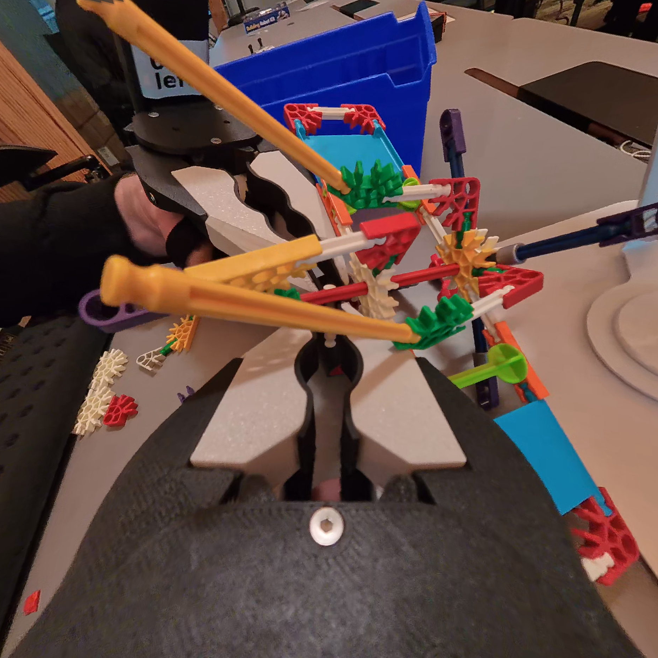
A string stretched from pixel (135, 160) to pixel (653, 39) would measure two thousand six hundred seventy-five millimetres.
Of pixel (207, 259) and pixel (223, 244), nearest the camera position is pixel (223, 244).
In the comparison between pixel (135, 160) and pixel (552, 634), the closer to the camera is pixel (552, 634).
